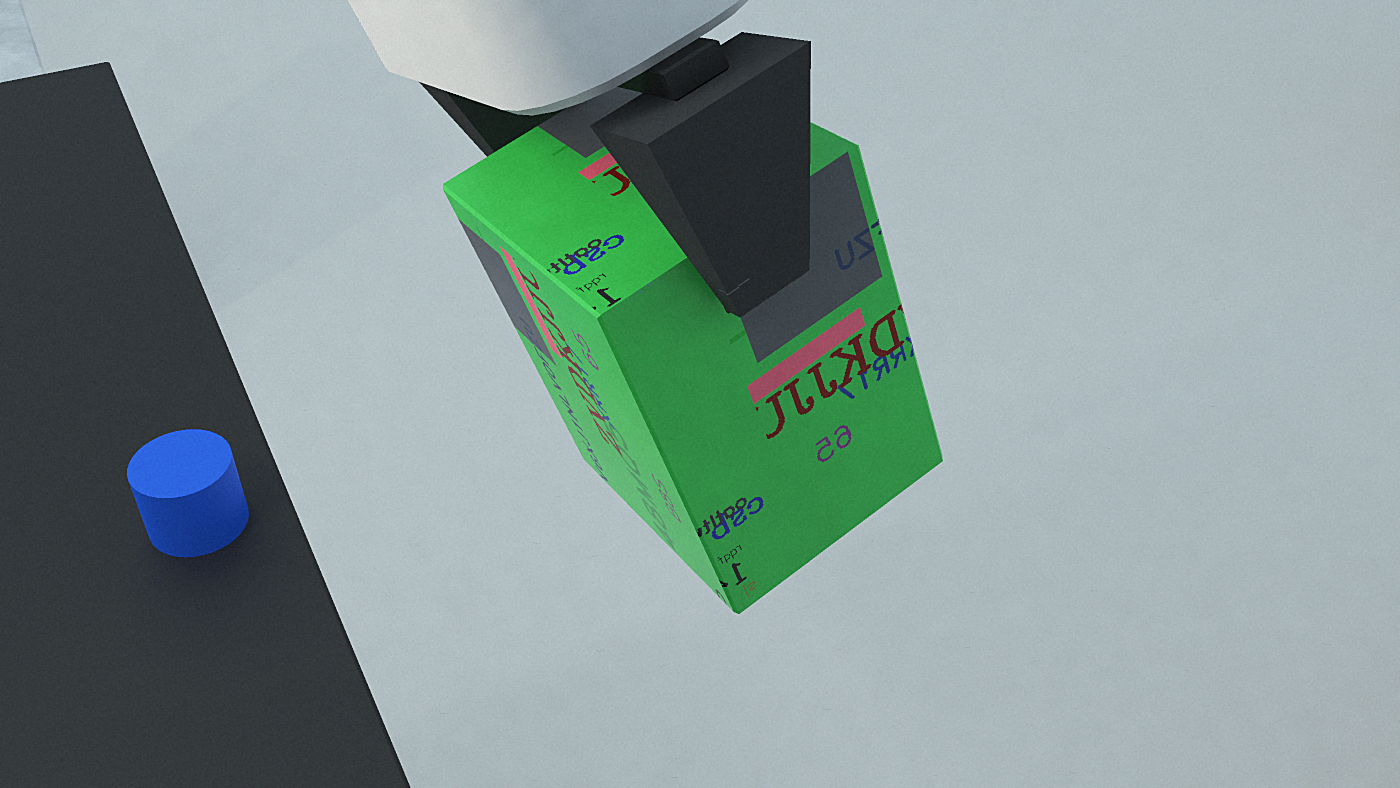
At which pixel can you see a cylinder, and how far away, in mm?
(188, 492), 627 mm

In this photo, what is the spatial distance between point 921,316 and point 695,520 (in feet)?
6.993

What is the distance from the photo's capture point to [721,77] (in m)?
0.236

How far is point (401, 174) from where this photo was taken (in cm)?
272.8

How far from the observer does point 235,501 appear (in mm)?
653

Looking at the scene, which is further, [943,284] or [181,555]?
[943,284]

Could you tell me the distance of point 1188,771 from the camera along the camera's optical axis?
167.3 cm

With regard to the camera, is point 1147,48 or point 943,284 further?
point 1147,48

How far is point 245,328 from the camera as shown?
2333 mm

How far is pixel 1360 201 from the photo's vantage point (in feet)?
8.843

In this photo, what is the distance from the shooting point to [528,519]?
1.990 meters

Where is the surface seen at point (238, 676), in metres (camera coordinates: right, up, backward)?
(-0.205, -0.126, -0.597)

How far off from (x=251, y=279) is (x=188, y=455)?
1.901m

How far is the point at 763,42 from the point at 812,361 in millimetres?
78

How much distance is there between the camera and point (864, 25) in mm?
3284

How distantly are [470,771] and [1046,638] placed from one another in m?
0.788

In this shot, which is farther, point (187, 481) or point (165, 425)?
point (165, 425)

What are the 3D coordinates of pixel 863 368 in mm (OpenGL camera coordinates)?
(37, 6, -304)
